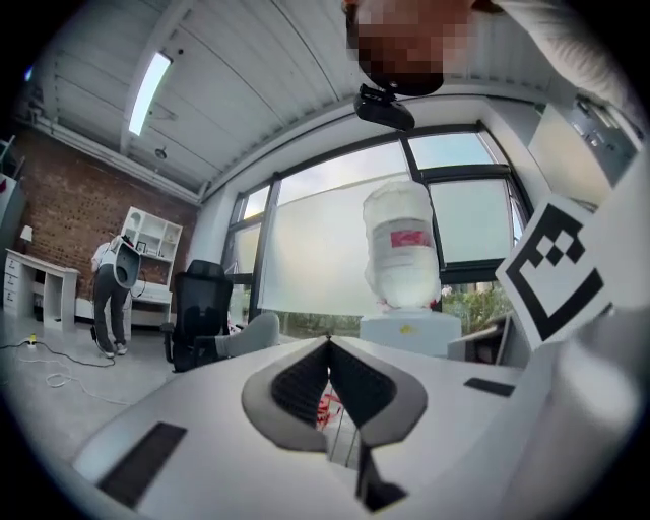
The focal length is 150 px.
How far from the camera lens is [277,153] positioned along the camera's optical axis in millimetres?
1654

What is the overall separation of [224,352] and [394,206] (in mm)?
1104

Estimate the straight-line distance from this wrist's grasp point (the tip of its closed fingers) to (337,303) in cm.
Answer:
117.5

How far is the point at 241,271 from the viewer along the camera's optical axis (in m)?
2.05

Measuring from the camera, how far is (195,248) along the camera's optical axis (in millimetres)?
2255

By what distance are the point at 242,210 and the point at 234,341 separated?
2.31 m

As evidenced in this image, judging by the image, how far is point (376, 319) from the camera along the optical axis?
425mm

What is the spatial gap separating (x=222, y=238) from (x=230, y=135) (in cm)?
154.0

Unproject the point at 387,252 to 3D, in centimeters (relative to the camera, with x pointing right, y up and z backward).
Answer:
(20.9, 3.0, -49.9)

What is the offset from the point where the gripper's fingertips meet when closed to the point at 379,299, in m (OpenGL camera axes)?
(0.184, -0.084, -0.415)

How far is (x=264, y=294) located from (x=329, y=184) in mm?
1438

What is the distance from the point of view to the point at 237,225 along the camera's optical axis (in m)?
2.19

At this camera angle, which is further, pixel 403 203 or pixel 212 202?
pixel 212 202

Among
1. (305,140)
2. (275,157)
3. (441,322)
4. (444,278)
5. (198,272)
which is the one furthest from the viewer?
(275,157)

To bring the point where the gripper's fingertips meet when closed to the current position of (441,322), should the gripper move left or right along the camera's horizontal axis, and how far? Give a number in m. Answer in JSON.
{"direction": "right", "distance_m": 0.306}

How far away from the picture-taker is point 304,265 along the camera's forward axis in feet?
4.87

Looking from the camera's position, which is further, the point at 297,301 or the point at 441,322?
the point at 297,301

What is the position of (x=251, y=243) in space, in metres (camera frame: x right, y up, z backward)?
(-1.070, 0.256, -2.054)

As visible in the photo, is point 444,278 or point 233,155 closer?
point 444,278

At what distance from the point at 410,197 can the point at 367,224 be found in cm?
19.6

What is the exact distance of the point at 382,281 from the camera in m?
0.51

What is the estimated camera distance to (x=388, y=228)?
509mm

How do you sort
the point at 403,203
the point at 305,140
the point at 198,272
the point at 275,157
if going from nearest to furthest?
the point at 403,203
the point at 198,272
the point at 305,140
the point at 275,157

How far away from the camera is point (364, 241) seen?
125.2cm

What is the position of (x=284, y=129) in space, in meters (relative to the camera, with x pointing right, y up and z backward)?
(-0.511, 1.635, -1.514)

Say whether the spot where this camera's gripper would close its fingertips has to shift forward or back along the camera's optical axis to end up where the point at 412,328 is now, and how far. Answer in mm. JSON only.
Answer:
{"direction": "forward", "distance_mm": 261}

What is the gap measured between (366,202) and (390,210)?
0.12 metres
